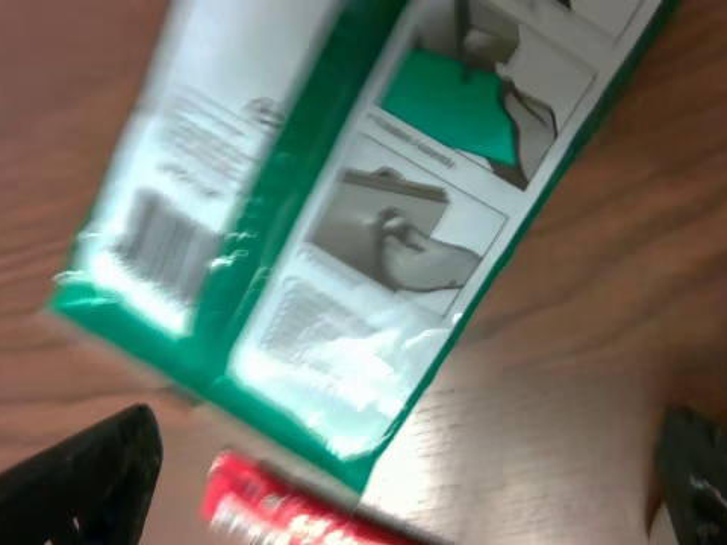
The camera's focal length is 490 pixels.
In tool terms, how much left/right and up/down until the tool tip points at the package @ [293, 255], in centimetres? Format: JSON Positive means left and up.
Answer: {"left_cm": 3.6, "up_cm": 0.9}
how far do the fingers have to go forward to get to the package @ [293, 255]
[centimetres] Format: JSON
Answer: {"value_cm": 7.7}
